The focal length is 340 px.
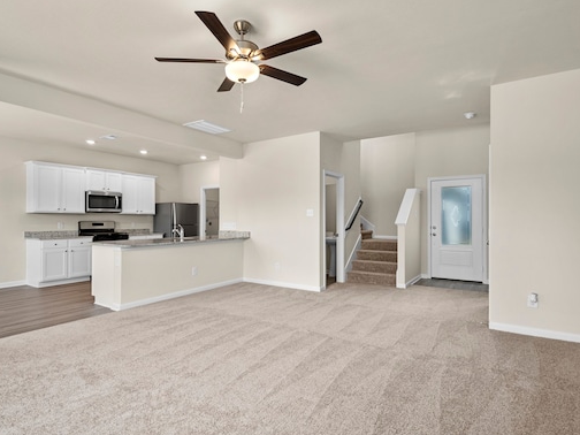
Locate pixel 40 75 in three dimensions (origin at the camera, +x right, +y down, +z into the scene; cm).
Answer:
(-252, -144, 338)

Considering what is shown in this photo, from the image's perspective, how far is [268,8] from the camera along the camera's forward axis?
2384mm

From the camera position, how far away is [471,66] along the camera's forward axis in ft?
10.9

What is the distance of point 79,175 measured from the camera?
6563 millimetres

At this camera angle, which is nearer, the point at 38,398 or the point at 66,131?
the point at 38,398

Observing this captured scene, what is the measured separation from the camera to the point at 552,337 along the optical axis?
3.53 metres

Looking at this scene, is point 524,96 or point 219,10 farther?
point 524,96

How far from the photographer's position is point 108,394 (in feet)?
7.62

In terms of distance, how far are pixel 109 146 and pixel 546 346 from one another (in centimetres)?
721

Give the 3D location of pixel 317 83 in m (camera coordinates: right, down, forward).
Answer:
(0.29, -1.44, 3.70)

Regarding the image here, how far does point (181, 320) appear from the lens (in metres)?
3.99

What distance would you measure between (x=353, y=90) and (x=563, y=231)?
256 centimetres

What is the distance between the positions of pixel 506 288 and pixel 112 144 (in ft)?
21.6

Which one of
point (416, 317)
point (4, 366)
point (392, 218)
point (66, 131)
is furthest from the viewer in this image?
point (392, 218)

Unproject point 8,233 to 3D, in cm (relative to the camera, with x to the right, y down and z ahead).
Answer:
(-494, 27, 586)

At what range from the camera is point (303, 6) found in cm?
236

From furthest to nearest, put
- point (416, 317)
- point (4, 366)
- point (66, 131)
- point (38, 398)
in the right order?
point (66, 131), point (416, 317), point (4, 366), point (38, 398)

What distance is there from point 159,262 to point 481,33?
14.9ft

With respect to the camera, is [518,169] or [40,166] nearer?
[518,169]

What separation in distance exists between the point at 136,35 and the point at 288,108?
216 centimetres

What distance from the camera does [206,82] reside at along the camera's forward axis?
3.60m

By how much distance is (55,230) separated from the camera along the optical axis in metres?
6.51

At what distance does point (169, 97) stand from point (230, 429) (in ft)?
11.6
